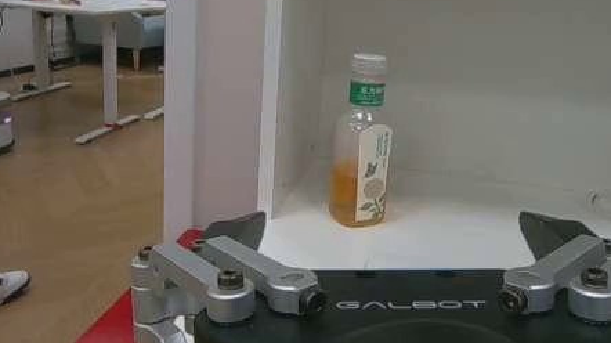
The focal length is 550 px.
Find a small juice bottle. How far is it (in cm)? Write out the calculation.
Position in the image: (361, 144)
Edges: (354, 226), (371, 54)
Size in the image = √((371 − 354)² + (226 − 54)²) = 173 px
True size ≈ 20.4 cm
Distance from the camera = focal length × true size ÷ size in the image = 550 × 20.4 ÷ 173 = 64.9 cm
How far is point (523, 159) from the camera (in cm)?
83.7
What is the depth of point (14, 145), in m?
2.930
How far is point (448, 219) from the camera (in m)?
0.704
